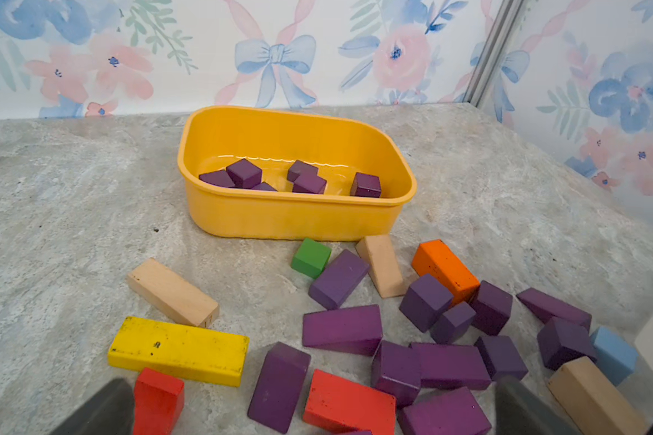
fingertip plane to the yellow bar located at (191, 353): 118 mm
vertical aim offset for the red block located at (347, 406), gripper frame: 154 mm down
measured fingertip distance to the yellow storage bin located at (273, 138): 394 mm
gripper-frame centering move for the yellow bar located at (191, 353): 86 mm to the left and 130 mm down
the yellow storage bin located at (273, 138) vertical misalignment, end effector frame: 83 mm down
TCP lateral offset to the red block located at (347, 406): 21 mm to the right
